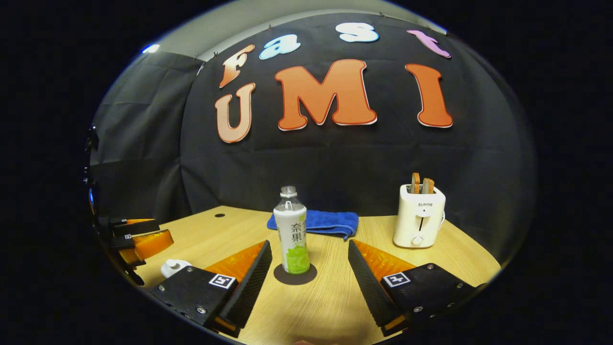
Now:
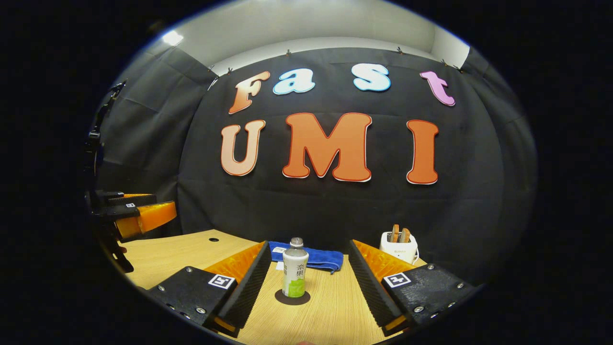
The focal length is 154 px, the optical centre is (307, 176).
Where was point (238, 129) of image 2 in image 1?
[229, 98]
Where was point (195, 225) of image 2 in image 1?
[202, 204]
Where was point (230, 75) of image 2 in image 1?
[216, 58]
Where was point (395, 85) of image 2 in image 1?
[384, 37]
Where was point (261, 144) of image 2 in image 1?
[253, 105]
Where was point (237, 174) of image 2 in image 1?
[235, 140]
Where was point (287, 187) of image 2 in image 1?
[286, 142]
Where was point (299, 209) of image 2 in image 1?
[303, 165]
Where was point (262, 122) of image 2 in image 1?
[252, 85]
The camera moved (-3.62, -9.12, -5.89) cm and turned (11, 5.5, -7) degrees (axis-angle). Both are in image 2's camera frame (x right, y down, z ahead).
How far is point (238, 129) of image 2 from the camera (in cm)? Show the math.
Same point in image 1: (229, 98)
Lens distortion: too large to triangulate
Depth by eye ≈ 68.4 cm
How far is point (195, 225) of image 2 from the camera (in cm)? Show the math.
Same point in image 1: (202, 204)
Lens distortion: too large to triangulate
Depth by eye ≈ 70.1 cm
